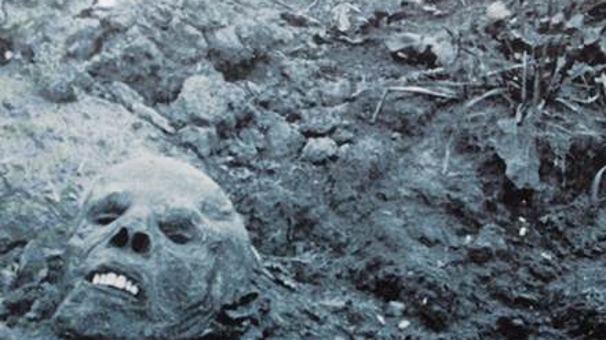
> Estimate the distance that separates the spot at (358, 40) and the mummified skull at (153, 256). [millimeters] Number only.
415
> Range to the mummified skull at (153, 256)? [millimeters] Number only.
769
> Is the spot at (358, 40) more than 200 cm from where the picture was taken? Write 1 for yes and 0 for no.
0
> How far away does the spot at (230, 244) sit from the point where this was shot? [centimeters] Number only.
80.3
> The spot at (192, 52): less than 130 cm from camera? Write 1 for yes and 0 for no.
1
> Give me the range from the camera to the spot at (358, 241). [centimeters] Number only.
83.7
